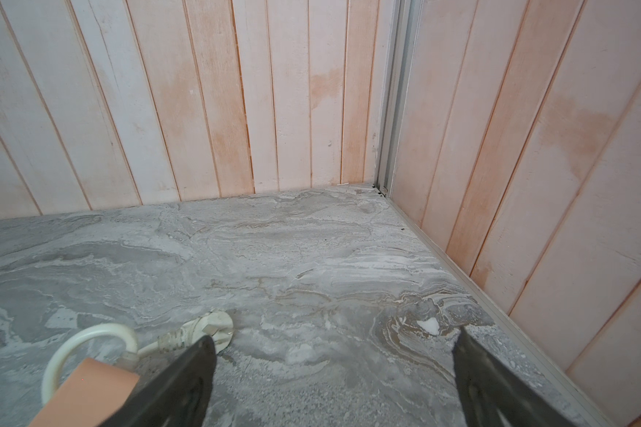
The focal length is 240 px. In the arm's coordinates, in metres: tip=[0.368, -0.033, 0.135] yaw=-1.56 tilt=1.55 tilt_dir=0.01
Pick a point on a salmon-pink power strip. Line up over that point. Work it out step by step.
Salmon-pink power strip: at (88, 396)
Where the gripper would land: below the picture
Gap right in the picture ≈ -0.131 m
Gap up in the picture ≈ 0.010 m
Picture right, in the arm's axes = (cos(yaw), sin(yaw)) = (cos(-1.56), sin(-1.56)) = (0.011, -1.000)
Picture up, in the arm's axes = (-sin(yaw), cos(yaw)) = (1.000, 0.011)
Move = gap right × picture right + gap up × picture up = -0.131 × (0.011, -1.000) + 0.010 × (1.000, 0.011) = (0.009, 0.131) m
Goal = tip + move = (0.368, -0.033) + (0.009, 0.131) = (0.377, 0.098) m
Length of the move = √(0.009² + 0.131²) = 0.131 m
Already lined up (within 0.02 m)? 0.131 ≥ 0.02, so no
